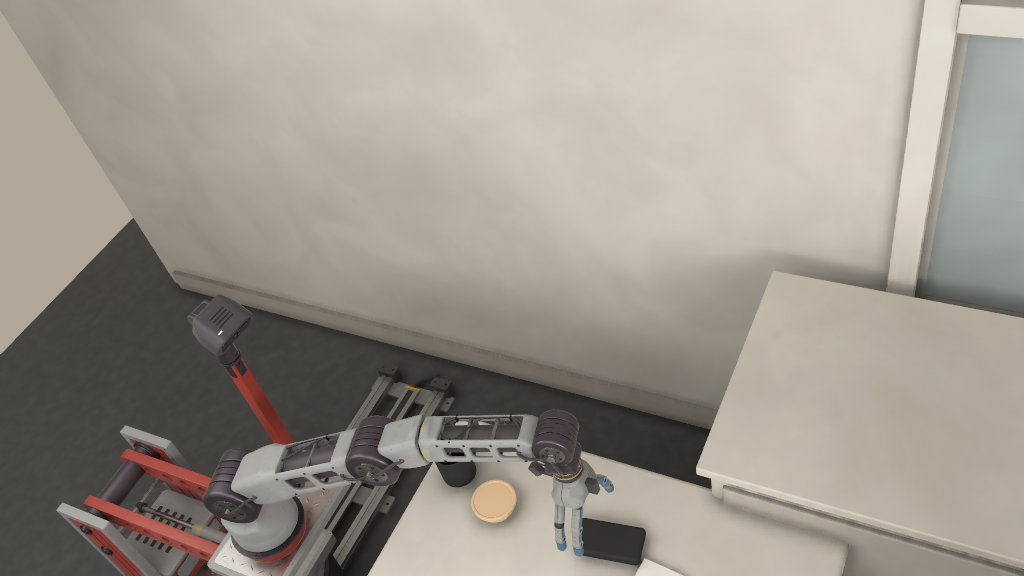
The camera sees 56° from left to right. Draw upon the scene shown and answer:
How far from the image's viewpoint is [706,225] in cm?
241.4

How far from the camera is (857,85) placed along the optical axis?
6.359 feet

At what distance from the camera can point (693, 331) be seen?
2747mm

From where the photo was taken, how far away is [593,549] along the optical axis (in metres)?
1.985

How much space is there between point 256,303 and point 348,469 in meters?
2.082

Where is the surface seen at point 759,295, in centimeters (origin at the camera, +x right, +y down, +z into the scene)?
(64.9, 2.0, 251.7)

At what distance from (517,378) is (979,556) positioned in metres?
1.774

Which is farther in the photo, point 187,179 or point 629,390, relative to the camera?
point 187,179

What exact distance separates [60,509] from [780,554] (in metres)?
1.766

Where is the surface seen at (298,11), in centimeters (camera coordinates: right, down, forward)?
(-55.5, -71.9, 249.6)

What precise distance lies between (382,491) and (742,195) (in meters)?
1.514

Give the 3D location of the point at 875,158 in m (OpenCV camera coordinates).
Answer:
(0.775, -0.276, 2.047)

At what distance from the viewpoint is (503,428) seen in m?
1.734

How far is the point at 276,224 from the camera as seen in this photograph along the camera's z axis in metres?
3.324

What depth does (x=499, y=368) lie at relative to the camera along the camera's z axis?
333.4cm

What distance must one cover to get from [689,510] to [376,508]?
4.286ft

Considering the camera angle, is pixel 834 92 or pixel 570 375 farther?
pixel 570 375

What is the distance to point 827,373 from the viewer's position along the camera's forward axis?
2051 millimetres

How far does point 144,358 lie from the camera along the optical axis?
12.297 feet

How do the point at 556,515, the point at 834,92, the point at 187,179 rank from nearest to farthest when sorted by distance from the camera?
1. the point at 556,515
2. the point at 834,92
3. the point at 187,179

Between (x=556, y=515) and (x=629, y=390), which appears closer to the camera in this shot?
(x=556, y=515)

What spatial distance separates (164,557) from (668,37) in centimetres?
189.4

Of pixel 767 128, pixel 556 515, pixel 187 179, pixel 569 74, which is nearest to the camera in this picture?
pixel 556 515
